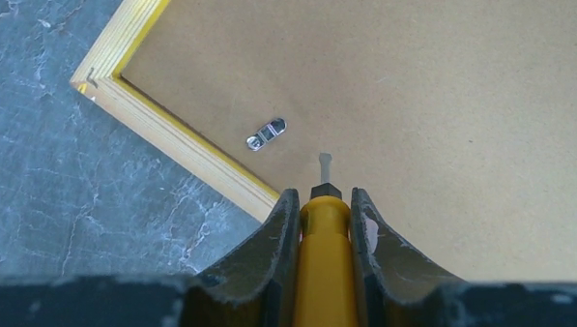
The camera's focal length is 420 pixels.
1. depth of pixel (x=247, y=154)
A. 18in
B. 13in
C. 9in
C
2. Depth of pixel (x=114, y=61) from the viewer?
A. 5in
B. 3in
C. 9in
C
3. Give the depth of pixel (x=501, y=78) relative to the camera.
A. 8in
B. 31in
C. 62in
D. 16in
A
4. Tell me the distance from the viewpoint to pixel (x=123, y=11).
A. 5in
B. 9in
B
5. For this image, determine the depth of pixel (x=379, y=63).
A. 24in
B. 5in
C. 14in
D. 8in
D
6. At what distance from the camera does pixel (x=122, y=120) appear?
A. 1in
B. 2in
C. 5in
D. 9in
D
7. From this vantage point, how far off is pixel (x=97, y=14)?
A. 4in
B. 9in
B
